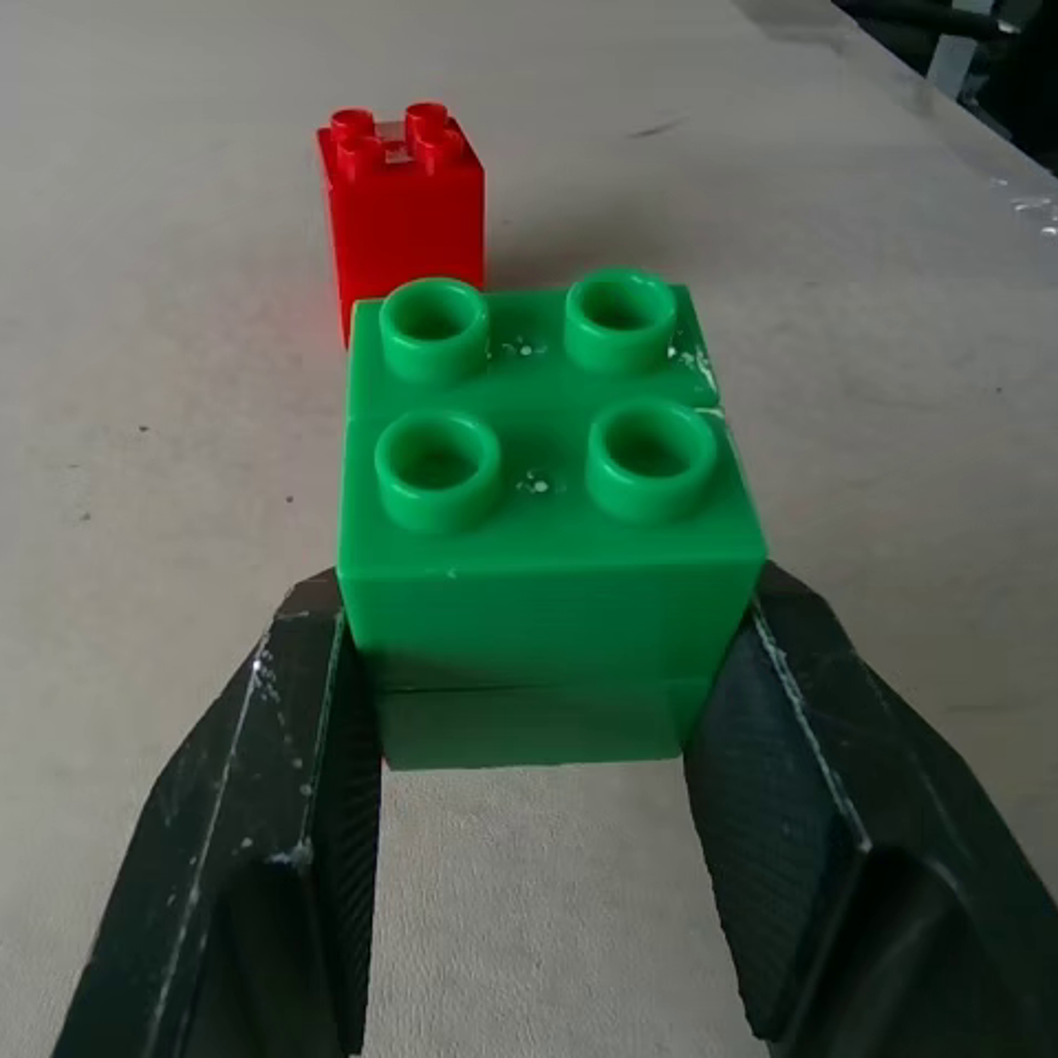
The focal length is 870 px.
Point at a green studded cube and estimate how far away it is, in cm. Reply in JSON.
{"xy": [547, 519], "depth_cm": 7.2}
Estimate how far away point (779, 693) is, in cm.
6.9
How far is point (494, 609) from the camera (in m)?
0.074
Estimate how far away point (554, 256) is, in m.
0.214
